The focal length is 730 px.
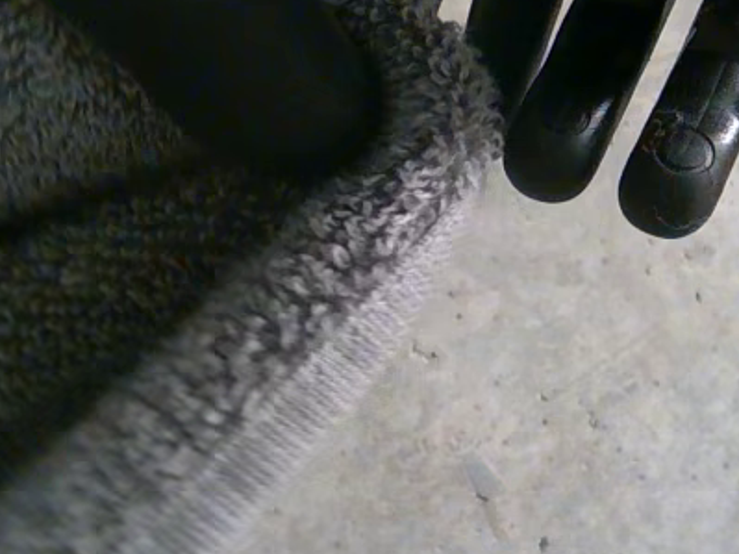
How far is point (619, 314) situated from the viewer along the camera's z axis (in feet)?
2.211

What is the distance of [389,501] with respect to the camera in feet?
2.040

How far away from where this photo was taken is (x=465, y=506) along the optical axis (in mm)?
624

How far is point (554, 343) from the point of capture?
664 millimetres

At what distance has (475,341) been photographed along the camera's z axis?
0.659 metres

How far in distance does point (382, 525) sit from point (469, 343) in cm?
16.8

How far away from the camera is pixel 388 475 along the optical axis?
62.6 centimetres

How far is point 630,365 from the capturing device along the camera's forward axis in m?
0.663

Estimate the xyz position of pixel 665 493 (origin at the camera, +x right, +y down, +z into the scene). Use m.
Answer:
(0.262, 0.192, 0.637)

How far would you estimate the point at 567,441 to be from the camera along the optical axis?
0.643m

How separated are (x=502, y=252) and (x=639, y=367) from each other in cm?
16.5

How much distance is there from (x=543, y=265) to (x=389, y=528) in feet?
0.883

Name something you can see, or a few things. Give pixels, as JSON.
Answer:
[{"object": "towel", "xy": [139, 338]}]

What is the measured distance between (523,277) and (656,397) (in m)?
0.164

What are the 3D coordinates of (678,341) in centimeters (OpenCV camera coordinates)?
(29.3, 6.2, 67.1)
